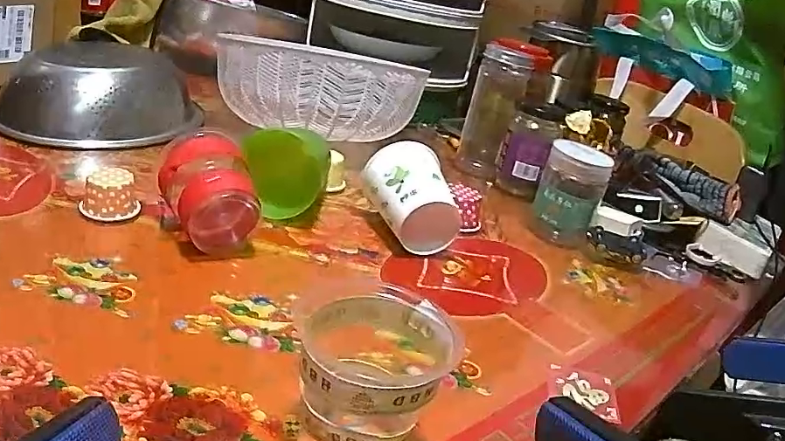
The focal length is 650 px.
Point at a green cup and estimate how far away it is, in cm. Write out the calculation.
Location: (286, 173)
Edges: (277, 129), (306, 213)
Apparent span = sqrt((306 - 277)**2 + (213 - 129)**2) = 89 px
Real span ~ 7.2 cm
Distance from the camera = focal length * real span / apparent span = 650 * 7.2 / 89 = 52.6 cm
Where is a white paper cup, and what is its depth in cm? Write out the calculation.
Location: (410, 199)
Edges: (386, 146), (439, 251)
Apparent span = sqrt((439 - 386)**2 + (251 - 146)**2) = 118 px
Real span ~ 9.8 cm
Distance from the camera = focal length * real span / apparent span = 650 * 9.8 / 118 = 54.0 cm
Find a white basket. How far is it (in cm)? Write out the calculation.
Location: (321, 86)
Edges: (216, 72), (414, 111)
Apparent span = sqrt((414 - 216)**2 + (111 - 72)**2) = 202 px
Real span ~ 21.4 cm
Distance from the camera = focal length * real span / apparent span = 650 * 21.4 / 202 = 68.9 cm
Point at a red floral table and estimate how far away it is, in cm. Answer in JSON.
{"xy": [115, 299], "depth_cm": 39.5}
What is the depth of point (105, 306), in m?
0.386
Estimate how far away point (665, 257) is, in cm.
60.8
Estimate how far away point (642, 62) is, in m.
1.070
